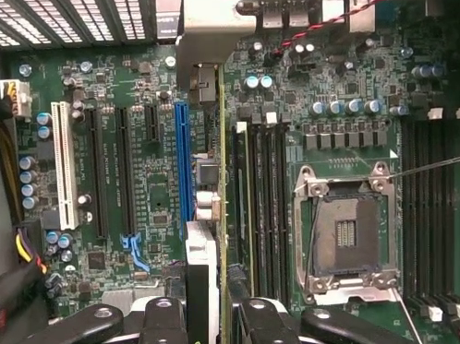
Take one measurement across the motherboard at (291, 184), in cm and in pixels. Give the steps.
Actual size ≈ 31.7 cm
Endpoints: (22, 191), (459, 181)
Apparent size = sqrt((459 - 22)^2 + (191 - 181)^2) = 437 px
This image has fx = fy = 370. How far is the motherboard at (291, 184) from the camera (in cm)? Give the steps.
Distance from the camera = focal length * actual size / apparent size = 370 * 31.7 / 437 = 26.8 cm
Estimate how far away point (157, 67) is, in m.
0.254
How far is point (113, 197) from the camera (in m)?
0.258
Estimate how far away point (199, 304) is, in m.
0.128
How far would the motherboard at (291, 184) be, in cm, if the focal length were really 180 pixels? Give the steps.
Distance from the camera = focal length * actual size / apparent size = 180 * 31.7 / 437 = 13.1 cm
